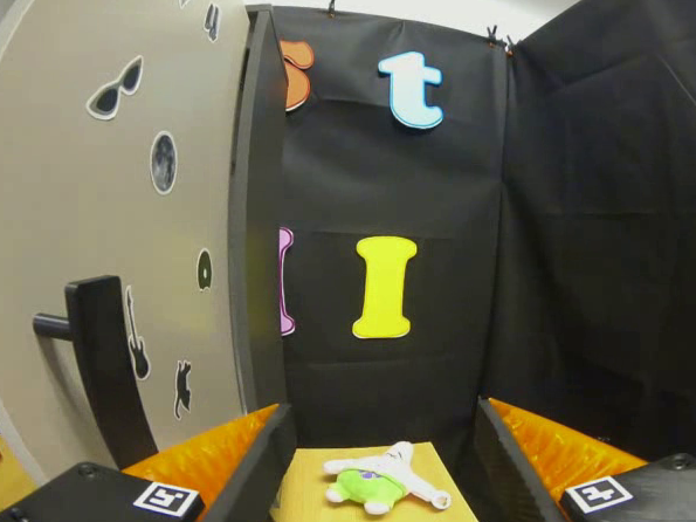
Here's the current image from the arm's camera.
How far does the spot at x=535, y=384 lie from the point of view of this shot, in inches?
around 35.1 inches
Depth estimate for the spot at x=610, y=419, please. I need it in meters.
around 0.587 meters
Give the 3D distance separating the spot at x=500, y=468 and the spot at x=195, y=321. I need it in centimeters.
around 26.9 centimeters
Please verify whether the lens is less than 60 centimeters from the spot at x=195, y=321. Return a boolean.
true
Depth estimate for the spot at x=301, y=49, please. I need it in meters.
around 0.874 meters
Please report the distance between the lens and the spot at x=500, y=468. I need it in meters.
around 0.104 meters
